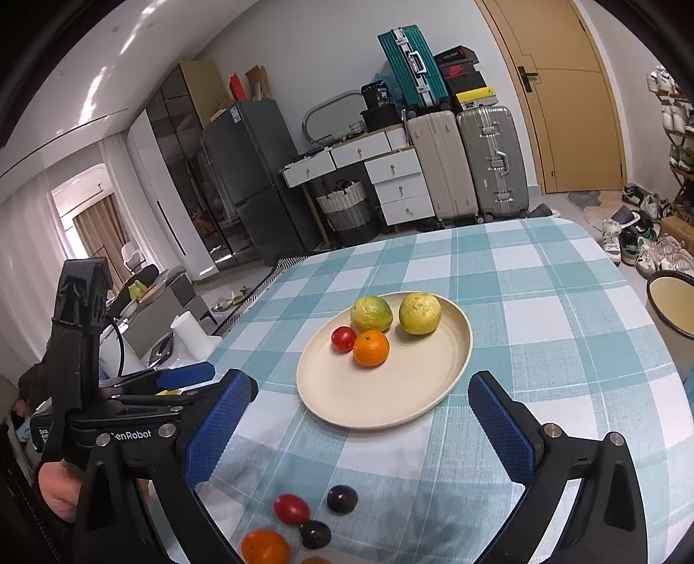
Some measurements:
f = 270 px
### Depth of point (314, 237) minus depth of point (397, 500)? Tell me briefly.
220.1 centimeters more distance.

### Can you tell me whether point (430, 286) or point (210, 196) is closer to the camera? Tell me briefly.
Point (430, 286) is nearer.

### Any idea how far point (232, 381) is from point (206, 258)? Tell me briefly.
Roughly 360.8 centimeters in a straight line.

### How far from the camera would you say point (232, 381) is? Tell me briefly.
That's 9.2 centimeters.

